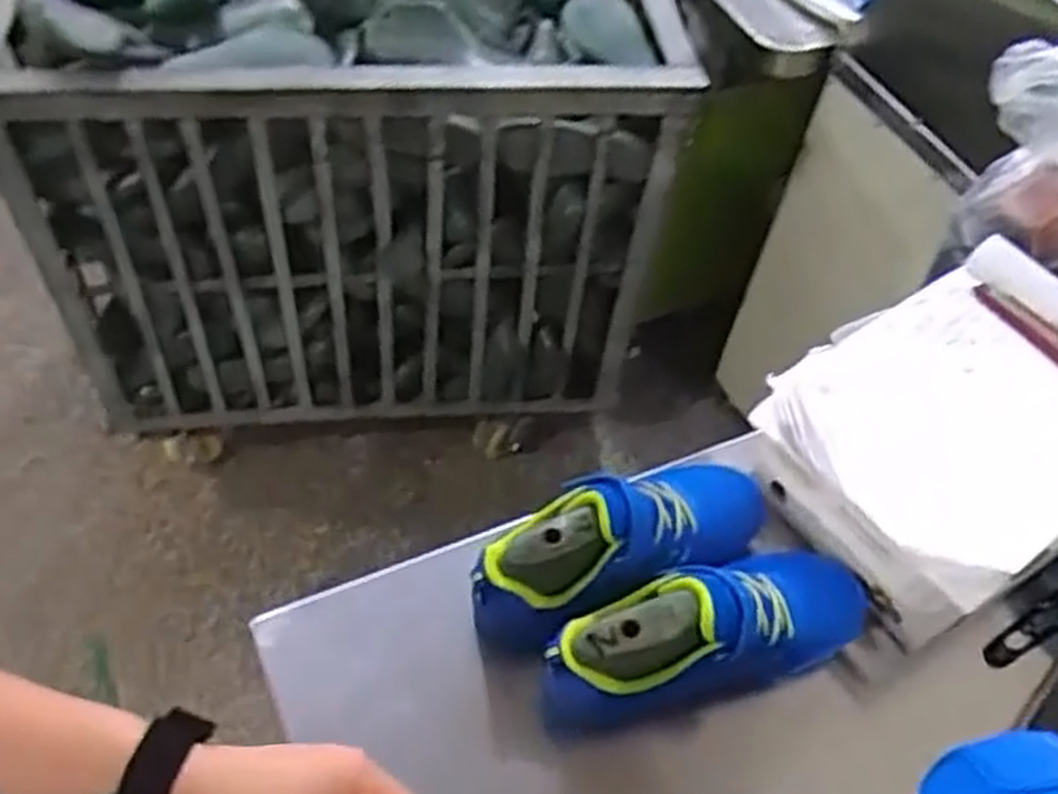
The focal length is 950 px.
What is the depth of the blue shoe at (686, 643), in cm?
63.0
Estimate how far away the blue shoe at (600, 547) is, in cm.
65.2
